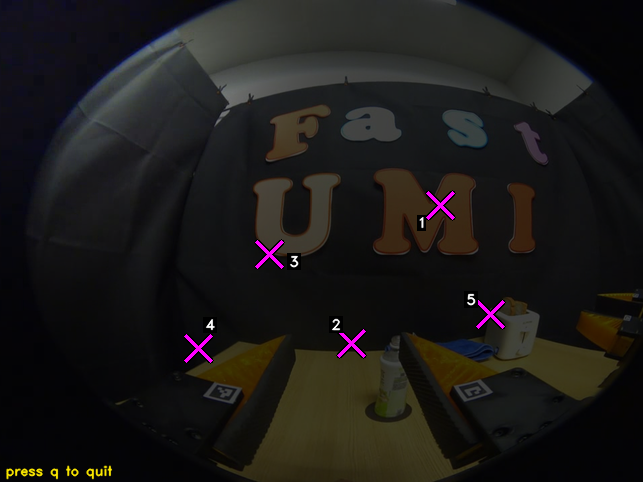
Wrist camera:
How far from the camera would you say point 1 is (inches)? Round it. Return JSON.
{"result_in": 23}
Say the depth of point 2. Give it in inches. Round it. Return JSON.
{"result_in": 24}
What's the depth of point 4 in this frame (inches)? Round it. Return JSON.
{"result_in": 26}
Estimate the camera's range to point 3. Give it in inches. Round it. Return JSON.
{"result_in": 25}
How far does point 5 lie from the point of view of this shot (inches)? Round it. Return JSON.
{"result_in": 20}
